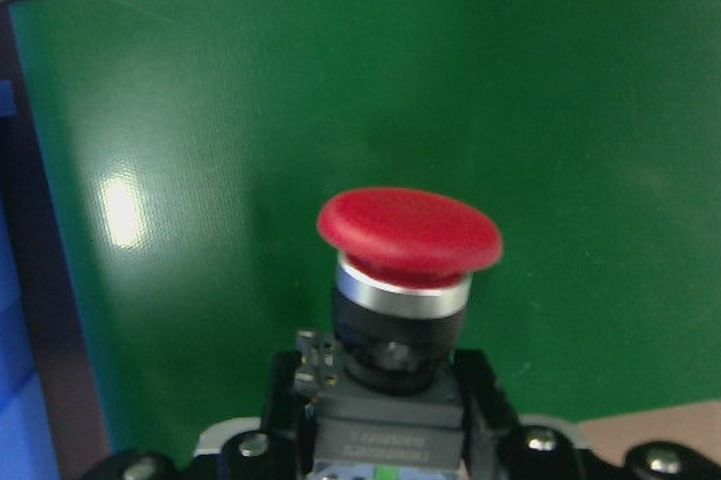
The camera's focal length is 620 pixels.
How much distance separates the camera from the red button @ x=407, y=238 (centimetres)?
13.5 cm
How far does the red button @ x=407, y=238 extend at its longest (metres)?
0.042 m
